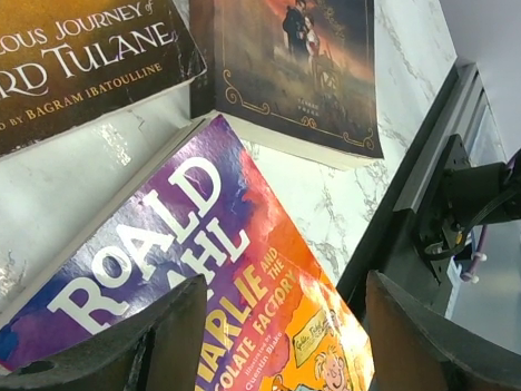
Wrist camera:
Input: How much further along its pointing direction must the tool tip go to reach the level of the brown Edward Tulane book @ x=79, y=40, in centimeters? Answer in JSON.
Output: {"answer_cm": 7.3}
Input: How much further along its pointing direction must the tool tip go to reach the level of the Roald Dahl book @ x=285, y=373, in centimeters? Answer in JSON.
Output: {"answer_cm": 0.8}
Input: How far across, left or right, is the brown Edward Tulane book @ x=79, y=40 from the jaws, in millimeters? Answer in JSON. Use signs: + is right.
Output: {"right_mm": -75}
